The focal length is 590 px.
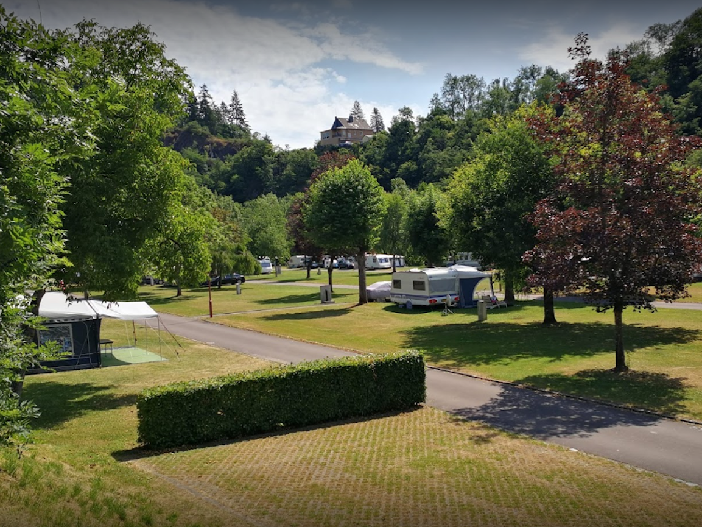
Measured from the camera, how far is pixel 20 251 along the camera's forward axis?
7.61 metres

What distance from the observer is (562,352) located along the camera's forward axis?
20769 millimetres

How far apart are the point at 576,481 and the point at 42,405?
45.1 feet

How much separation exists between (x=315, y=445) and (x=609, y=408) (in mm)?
7244

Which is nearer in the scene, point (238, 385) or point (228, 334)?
point (238, 385)

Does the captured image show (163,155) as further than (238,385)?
Yes

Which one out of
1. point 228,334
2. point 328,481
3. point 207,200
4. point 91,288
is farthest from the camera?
point 207,200

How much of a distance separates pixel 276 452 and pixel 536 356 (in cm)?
1196

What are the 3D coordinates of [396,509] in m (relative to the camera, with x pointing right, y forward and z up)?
(0.63, 8.30, -3.45)

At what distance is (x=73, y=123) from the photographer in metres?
10.1

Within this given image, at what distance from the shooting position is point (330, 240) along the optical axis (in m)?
37.9

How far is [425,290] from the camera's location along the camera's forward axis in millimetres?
33774

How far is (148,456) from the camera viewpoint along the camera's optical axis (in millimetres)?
11209

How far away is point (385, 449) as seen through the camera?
11.2 meters

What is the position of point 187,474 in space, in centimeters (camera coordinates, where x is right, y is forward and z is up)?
(-274, 990, -352)

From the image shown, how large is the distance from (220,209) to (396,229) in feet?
56.9

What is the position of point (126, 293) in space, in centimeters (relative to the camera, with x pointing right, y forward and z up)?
(-598, 1582, -80)

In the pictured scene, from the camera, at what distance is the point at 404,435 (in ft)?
40.0

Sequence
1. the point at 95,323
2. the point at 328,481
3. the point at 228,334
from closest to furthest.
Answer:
the point at 328,481
the point at 95,323
the point at 228,334

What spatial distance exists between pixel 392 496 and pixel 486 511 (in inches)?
55.4

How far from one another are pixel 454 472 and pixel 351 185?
2931 centimetres

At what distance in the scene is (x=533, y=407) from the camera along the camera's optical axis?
14.4 m

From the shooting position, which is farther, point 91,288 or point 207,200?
point 207,200
